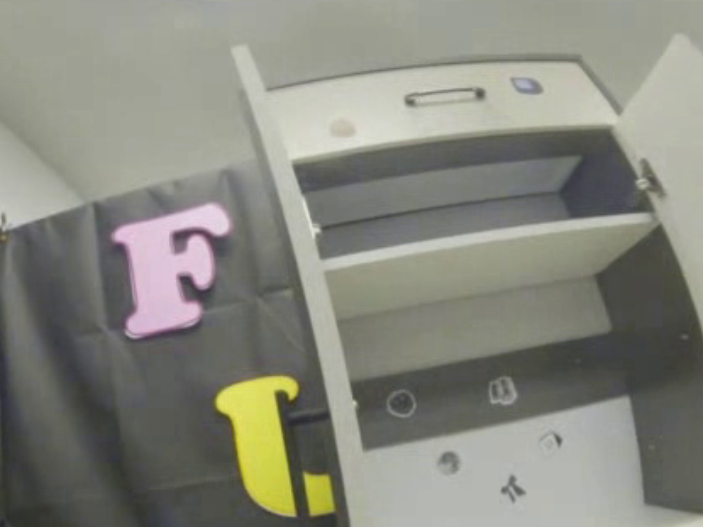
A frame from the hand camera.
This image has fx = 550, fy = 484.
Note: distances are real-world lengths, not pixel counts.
Point (x=24, y=471) is how far from point (x=270, y=407)? Reply in plain English.
The distance is about 58.0cm.
In three-dimensional space, how far apart are point (x=219, y=343) and point (x=351, y=178)? Reply in plain English.
Looks like 56.4cm.
Which is the closer of the two, point (x=219, y=343) or point (x=412, y=493)? Reply in plain English.
Point (x=412, y=493), it seems.
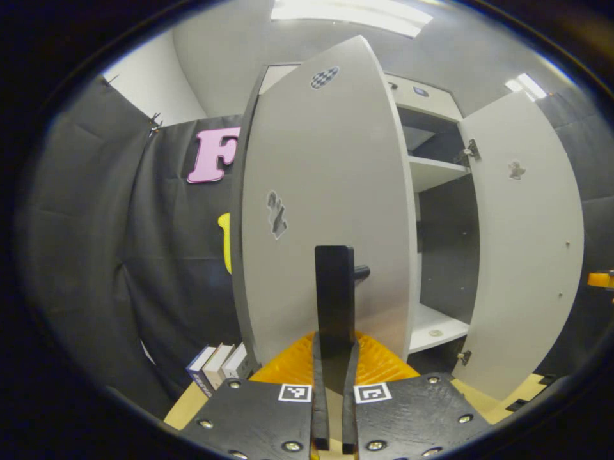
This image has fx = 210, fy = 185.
The cabinet at pixel (x=433, y=172) is how far from point (x=341, y=168)? Reply in plain English.
The distance is about 39.5cm.
In three-dimensional space, how far apart are point (x=474, y=328) and point (x=332, y=77)? Reply in plain English.
Looks like 66.6cm.
Which is the closer of the two, point (x=341, y=168) or the cabinet at pixel (x=433, y=172)? Reply in plain English.
Point (x=341, y=168), it seems.
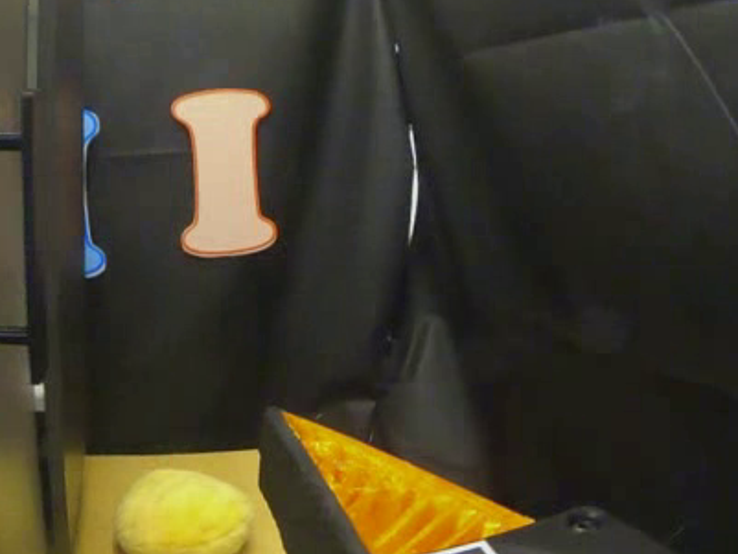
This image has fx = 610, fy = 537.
Point (x=376, y=271) is how far from point (x=512, y=385)? Reply in plain English.
The distance is about 34.1cm.
In three-dimensional space, how far apart are point (x=153, y=186) and point (x=556, y=67)? Reply in plain English.
Looks like 61.0cm.
Which is the closer of the two, point (x=376, y=271) or point (x=512, y=385)? Reply in plain English.
Point (x=512, y=385), it seems.
